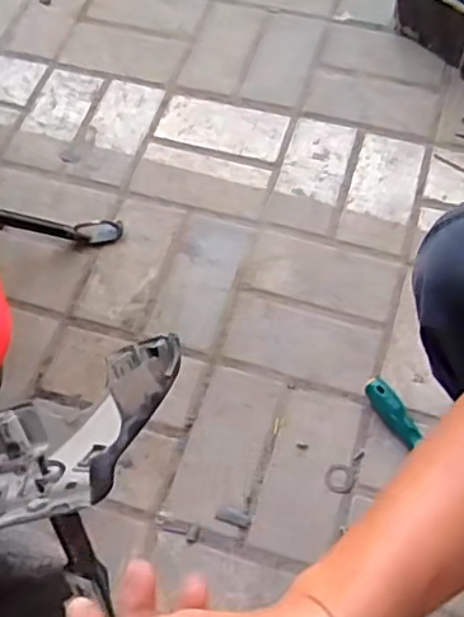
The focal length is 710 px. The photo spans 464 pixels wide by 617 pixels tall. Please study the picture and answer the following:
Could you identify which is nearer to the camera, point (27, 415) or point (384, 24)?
point (27, 415)

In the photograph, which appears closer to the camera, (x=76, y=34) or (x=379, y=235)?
(x=379, y=235)

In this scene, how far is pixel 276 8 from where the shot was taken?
1.134m

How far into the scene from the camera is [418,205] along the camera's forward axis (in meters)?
0.961

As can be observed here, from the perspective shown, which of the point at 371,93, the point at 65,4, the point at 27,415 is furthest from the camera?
the point at 65,4

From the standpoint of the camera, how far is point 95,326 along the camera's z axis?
910 mm

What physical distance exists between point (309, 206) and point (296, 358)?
221 mm

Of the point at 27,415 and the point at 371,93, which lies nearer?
the point at 27,415

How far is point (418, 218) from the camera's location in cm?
95.3

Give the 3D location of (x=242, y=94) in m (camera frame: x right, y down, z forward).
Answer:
(0.016, -0.328, 1.072)

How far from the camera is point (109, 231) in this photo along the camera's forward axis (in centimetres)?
95.5

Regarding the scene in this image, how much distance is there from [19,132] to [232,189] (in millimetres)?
331

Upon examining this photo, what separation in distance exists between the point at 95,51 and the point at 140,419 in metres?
0.815

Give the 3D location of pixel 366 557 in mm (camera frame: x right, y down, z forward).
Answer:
(70, 128, 372)

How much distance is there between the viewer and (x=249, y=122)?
1041 millimetres

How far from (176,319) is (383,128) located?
16.35 inches

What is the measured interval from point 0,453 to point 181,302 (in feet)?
1.417

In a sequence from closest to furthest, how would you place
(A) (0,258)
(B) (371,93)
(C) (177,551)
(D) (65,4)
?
(C) (177,551) < (A) (0,258) < (B) (371,93) < (D) (65,4)

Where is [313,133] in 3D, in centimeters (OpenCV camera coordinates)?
(11.9, -25.5, 102.1)

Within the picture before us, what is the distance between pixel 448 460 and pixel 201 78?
0.850 m

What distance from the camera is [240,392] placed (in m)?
0.871

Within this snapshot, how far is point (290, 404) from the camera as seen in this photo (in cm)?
85.6

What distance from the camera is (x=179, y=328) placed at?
91.0 cm
